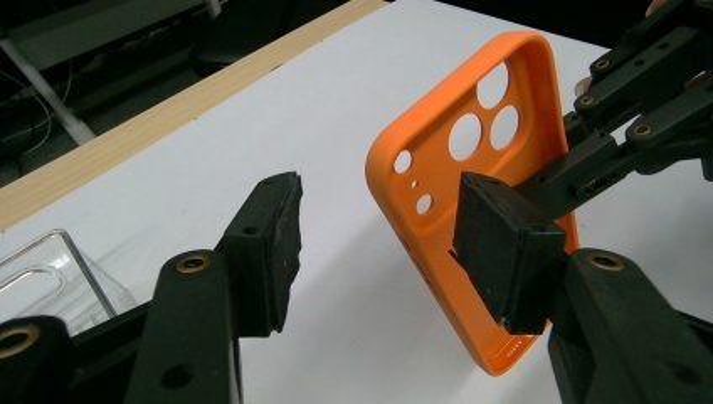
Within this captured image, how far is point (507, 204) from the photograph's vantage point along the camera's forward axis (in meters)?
0.082

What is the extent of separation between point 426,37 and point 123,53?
1.910 metres

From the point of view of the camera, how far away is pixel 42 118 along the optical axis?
59.26 inches

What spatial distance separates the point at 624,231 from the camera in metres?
0.282

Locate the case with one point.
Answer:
(471, 169)

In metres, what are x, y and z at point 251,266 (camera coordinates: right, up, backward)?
(-0.022, -0.013, -0.076)

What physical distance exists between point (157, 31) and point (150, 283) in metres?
2.069

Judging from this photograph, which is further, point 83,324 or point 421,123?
point 83,324

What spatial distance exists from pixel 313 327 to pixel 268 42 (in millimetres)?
856

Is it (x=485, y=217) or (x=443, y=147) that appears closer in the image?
(x=485, y=217)

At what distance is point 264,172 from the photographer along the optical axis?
13.68 inches

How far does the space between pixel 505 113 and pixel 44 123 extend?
1818mm

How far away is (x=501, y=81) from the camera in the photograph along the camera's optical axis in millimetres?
414

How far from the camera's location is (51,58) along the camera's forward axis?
4.278 feet

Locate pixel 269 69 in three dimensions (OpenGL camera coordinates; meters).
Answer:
(-0.118, 0.182, -0.499)

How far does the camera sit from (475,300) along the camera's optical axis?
0.165m

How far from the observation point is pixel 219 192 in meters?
0.335
